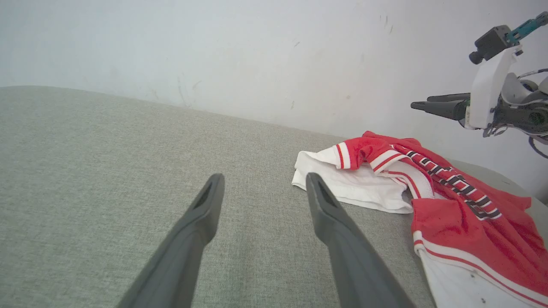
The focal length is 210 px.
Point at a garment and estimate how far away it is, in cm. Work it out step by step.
Location: (368, 191)
Opposite edges: (297, 159), (402, 193)
Apparent size = √((402 - 297)² + (193 - 159)²) = 110 px
Physical size ≈ 13.7 cm
Distance from the camera = focal length · physical size / apparent size = 210 · 13.7 / 110 = 26.2 cm
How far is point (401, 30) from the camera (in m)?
0.426
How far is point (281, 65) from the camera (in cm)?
46.3
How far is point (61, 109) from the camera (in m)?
0.274
